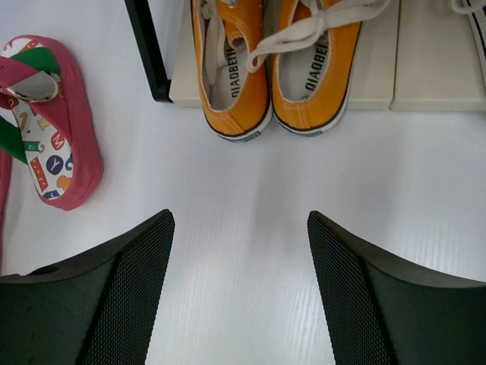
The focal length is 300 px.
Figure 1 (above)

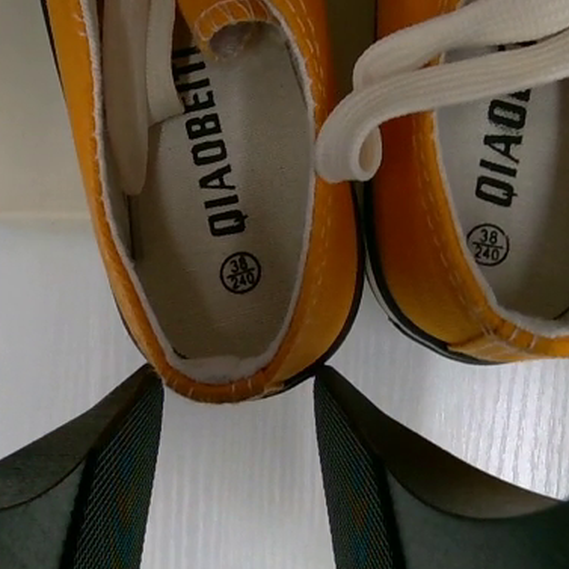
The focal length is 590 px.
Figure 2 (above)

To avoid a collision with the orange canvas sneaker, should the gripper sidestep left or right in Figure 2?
left
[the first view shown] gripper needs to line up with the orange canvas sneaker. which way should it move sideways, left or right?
right
